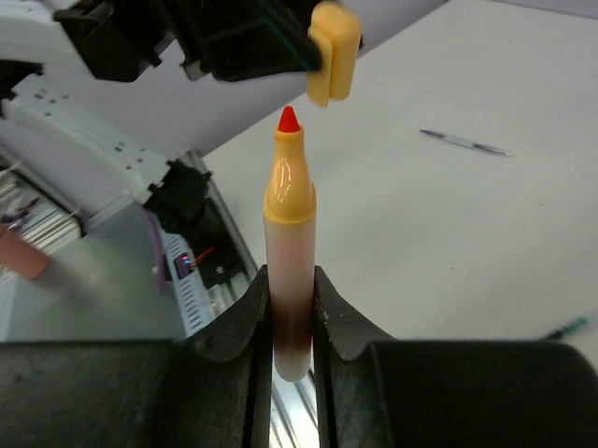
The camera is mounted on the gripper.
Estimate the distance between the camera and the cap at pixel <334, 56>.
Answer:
156 mm
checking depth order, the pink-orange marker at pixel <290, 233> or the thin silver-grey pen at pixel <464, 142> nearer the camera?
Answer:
The pink-orange marker
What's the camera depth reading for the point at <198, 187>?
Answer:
535 mm
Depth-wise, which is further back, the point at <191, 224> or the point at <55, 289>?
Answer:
The point at <55, 289>
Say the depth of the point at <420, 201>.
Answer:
510 mm
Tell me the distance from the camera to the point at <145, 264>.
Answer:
650 mm
